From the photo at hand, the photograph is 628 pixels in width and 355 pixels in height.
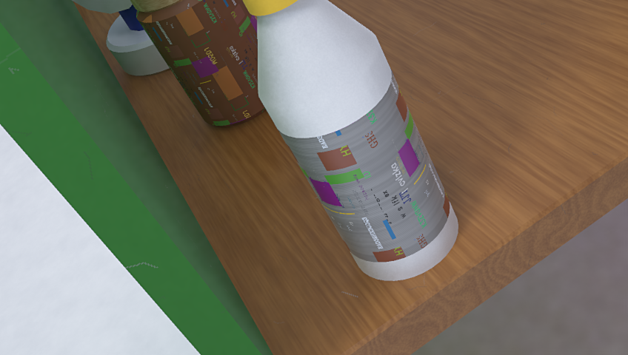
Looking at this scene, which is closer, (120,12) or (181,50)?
(181,50)

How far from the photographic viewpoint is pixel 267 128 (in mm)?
551

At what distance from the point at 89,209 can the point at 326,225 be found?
0.20m

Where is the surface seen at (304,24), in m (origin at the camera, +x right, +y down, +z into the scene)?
(-0.004, -0.063, 0.313)

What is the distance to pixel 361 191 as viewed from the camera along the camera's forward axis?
350 millimetres

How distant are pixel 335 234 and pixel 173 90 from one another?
0.938 feet

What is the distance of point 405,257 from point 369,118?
84 millimetres

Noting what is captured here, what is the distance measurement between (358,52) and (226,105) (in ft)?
0.81

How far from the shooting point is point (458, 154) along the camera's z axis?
1.447ft

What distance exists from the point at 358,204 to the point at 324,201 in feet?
0.07

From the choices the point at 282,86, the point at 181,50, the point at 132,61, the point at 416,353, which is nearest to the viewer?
the point at 282,86

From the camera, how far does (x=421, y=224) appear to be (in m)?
0.37

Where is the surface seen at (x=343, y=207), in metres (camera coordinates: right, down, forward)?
(0.014, 0.014, 0.360)

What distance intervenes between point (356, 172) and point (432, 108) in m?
0.16

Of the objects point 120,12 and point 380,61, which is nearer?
point 380,61

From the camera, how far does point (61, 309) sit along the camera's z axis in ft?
5.11

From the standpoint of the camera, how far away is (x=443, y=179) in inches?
16.94

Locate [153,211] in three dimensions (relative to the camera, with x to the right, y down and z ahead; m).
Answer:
(-0.062, 0.013, 0.294)

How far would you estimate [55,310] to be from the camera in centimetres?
156.4

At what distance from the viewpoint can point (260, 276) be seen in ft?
1.43

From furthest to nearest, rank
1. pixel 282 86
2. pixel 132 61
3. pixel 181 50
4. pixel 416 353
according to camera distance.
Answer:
pixel 416 353, pixel 132 61, pixel 181 50, pixel 282 86

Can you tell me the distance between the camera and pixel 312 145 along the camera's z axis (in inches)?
13.21
